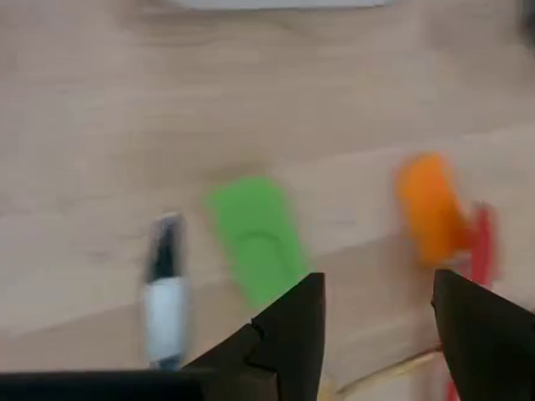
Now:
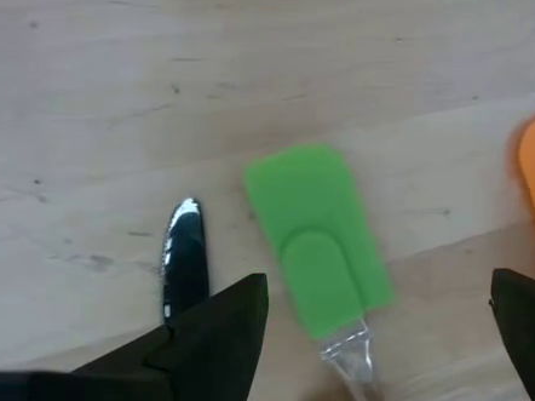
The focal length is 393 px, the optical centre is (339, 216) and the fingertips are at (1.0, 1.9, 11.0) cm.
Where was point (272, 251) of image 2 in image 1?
[226, 250]
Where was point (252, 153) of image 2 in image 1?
[212, 181]
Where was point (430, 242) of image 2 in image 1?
[338, 244]
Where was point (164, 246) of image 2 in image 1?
[147, 245]
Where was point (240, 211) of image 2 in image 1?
[204, 222]
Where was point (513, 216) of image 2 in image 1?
[395, 227]
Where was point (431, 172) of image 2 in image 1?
[338, 196]
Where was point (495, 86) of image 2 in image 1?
[383, 138]
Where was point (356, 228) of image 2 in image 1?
[287, 234]
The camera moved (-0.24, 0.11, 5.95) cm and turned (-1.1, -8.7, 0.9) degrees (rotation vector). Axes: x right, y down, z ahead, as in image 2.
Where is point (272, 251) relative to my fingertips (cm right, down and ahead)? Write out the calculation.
Same point in image 1: (226, 250)
Lens distortion: small
Corrected for the turn = (226, 250) rotated by (1.1, 8.7, -0.9) degrees = (289, 243)
Parallax in x = 289 − 272 = 17 px
Pixels from centre = 289 − 339 = -50 px
Depth = (focal length × move right − pixels from centre × move ahead) / parallax = (393 × (-0.24) − (-50) × 5.95) / 17 = (-94.32 − (-297.5)) / 17 = 203.18 / 17 = 12.0 cm
Right of the camera = (x − centre x) × depth / focal length = (272 − 339) × 12.0 / 393 = -2.0 cm
Down from the camera = (y − centre y) × depth / focal length = (251 − 216) × 12.0 / 393 = 1.1 cm
From the fingertips = (right, down, depth) − fingertips = (-2.0, 1.1, 12.0) − (1.0, 1.9, 11.0) = (-3.0, -0.8, 1.0) cm
Would the fingertips close on that exact spot? maybe
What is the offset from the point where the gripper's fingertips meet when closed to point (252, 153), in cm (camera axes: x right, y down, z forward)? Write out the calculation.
Same point in image 1: (212, 181)
Lens distortion: small
Corrected for the turn = (212, 181) rotated by (1.1, 8.7, -0.9) degrees = (275, 176)
Parallax in x = 275 − 252 = 23 px
Pixels from centre = 275 − 339 = -64 px
Depth = (focal length × move right − pixels from centre × move ahead) / parallax = (393 × (-0.24) − (-64) × 5.95) / 23 = (-94.32 − (-380.8)) / 23 = 286.48 / 23 = 12.5 cm
Right of the camera = (x − centre x) × depth / focal length = (252 − 339) × 12.5 / 393 = -2.8 cm
Down from the camera = (y − centre y) × depth / focal length = (153 − 216) × 12.5 / 393 = -2.0 cm
From the fingertips = (right, down, depth) − fingertips = (-2.8, -2.0, 12.5) − (1.0, 1.9, 11.0) = (-3.8, -3.9, 1.5) cm
Would the fingertips close on that exact spot? no
